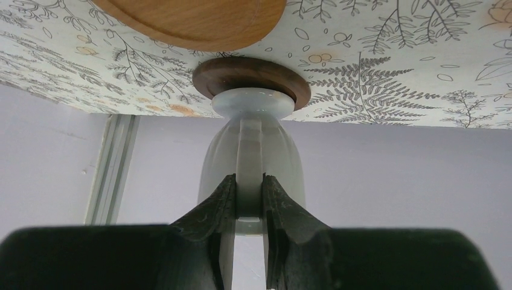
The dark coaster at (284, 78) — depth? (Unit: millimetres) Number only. 168
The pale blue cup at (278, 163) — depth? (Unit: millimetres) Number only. 157
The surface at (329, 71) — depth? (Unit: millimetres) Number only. 163
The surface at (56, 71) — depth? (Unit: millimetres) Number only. 233
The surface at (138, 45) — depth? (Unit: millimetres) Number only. 166
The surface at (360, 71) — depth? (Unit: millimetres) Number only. 156
